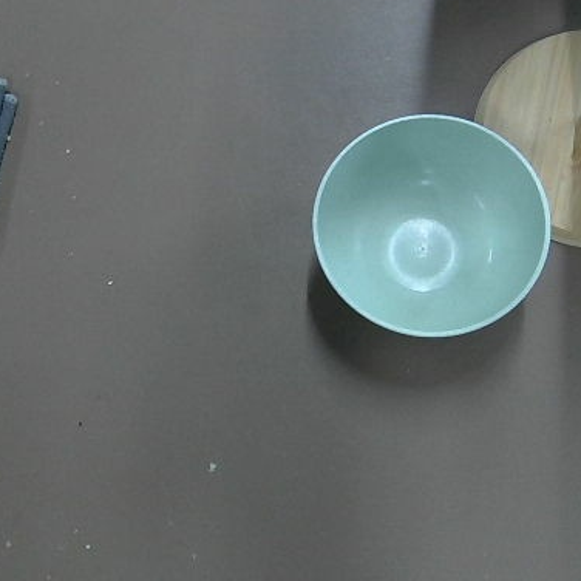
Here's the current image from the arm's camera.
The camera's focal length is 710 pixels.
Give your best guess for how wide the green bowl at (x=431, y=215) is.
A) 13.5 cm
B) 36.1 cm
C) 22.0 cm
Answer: A)
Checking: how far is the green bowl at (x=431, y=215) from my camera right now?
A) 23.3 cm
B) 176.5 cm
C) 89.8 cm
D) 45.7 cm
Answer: D)
